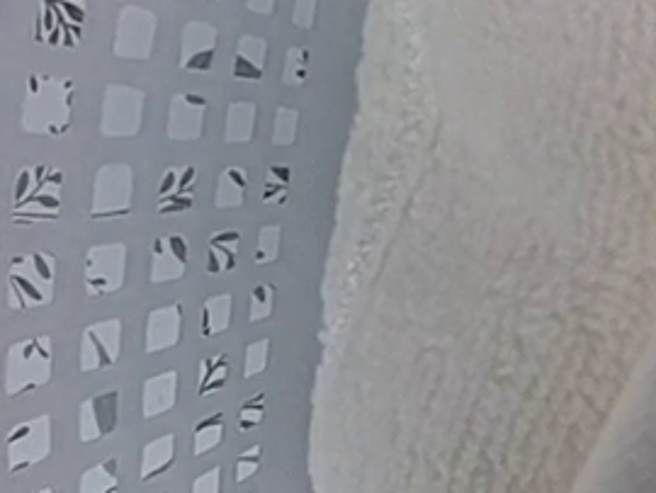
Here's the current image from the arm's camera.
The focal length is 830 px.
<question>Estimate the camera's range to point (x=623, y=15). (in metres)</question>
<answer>0.063 m from the camera.</answer>
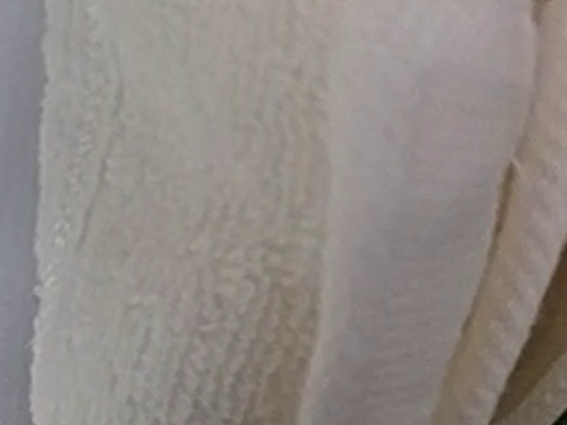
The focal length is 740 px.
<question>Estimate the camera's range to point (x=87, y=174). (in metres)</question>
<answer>0.062 m from the camera.</answer>
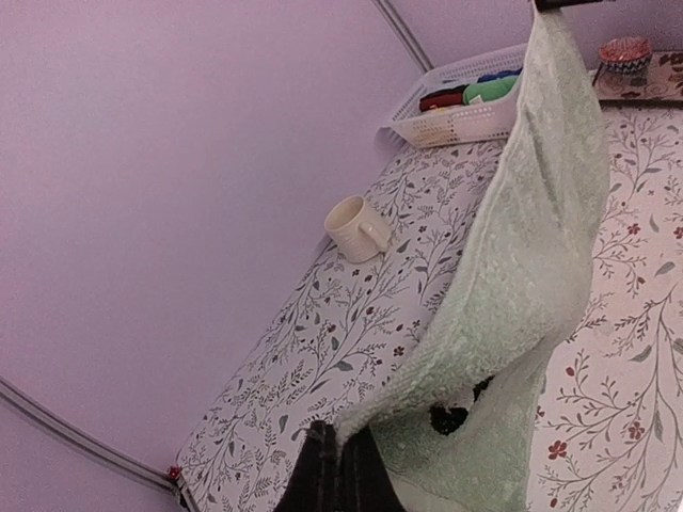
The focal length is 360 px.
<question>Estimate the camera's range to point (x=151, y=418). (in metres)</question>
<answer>0.572 m from the camera.</answer>
